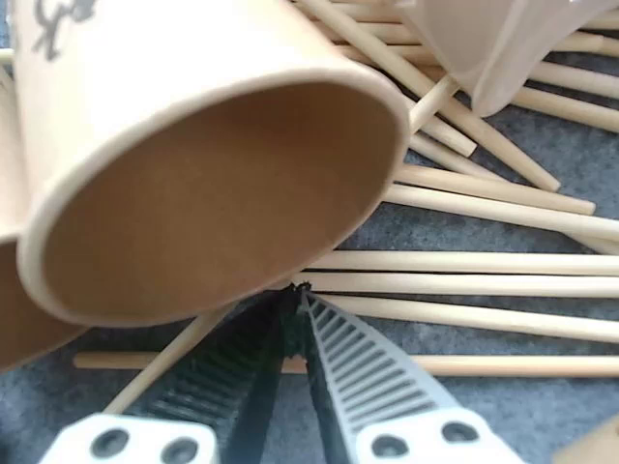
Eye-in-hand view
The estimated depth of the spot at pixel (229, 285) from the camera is 12.4 centimeters.
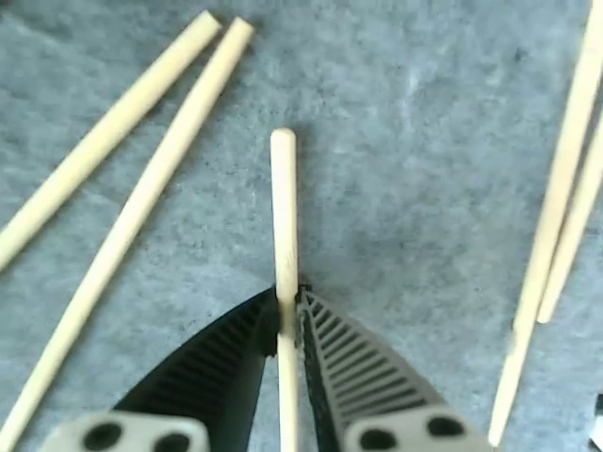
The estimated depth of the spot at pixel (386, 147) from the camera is 10.6 centimeters.
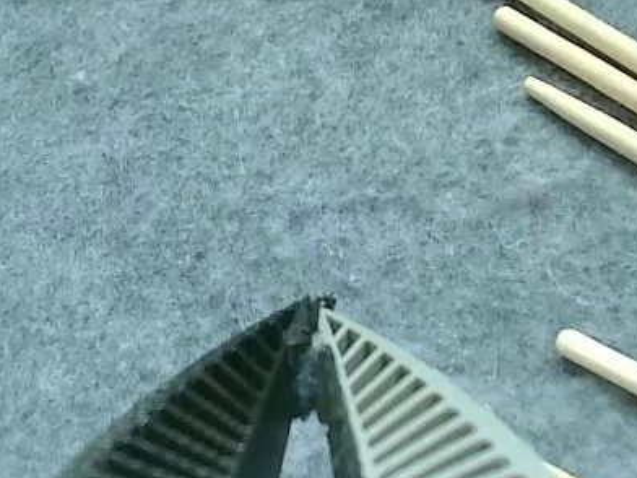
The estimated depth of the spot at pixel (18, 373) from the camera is 19.1 centimeters.
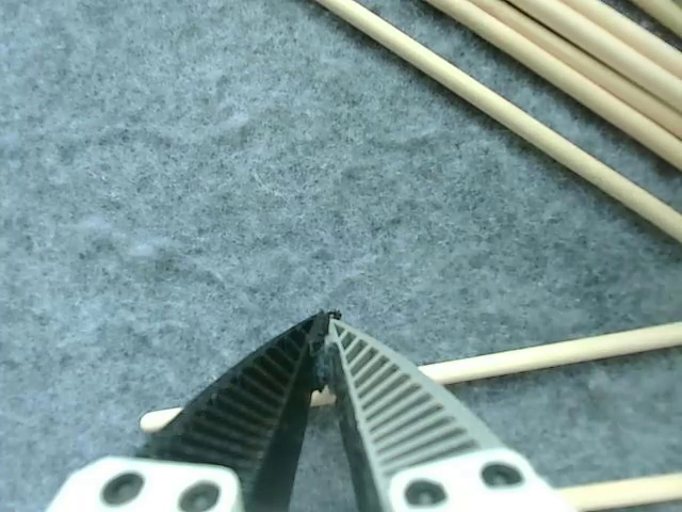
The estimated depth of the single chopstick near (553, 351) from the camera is 12.3 centimeters.
